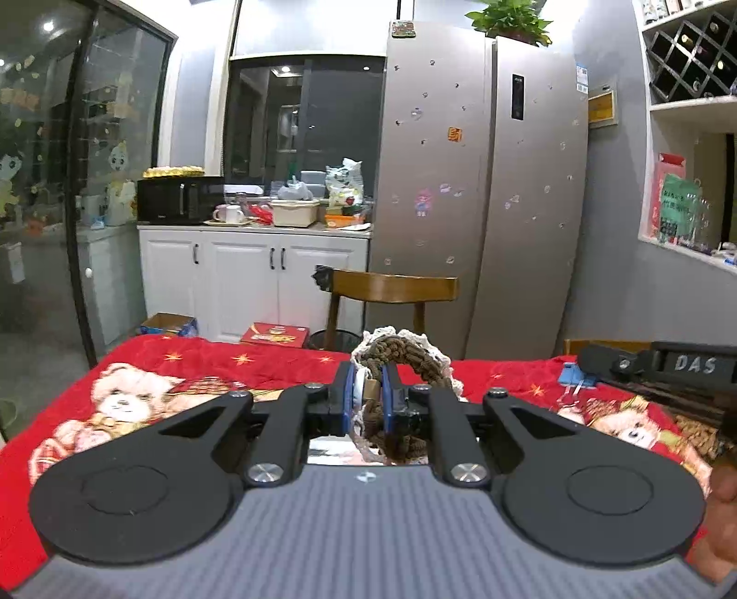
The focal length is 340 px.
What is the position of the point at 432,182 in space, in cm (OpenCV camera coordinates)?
(24.2, -40.8, 125.6)

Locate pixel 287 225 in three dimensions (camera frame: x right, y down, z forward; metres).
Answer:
(-0.423, -0.334, 1.737)

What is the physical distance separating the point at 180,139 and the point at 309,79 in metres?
0.93

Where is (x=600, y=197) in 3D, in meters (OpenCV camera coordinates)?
(1.010, -0.403, 1.217)

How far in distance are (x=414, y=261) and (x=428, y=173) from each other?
34.5cm

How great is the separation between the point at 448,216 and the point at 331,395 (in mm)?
1273

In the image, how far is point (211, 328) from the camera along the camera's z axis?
183.5 cm

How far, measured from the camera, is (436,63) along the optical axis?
1.11m

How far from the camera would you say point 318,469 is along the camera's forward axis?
61 mm

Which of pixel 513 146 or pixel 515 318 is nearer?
pixel 513 146

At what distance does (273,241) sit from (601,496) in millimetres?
1750

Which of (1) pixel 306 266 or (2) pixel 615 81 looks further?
(1) pixel 306 266

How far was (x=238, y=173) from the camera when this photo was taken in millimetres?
2042

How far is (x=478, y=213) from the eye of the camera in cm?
129.0

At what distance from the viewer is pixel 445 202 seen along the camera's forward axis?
4.196 feet

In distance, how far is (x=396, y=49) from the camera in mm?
1098

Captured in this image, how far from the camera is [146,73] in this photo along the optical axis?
4.913 feet

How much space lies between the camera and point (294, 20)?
1679 millimetres

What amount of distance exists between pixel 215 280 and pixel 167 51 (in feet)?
5.35

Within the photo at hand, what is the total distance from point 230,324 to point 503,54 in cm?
190.3

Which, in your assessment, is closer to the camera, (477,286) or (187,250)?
(477,286)
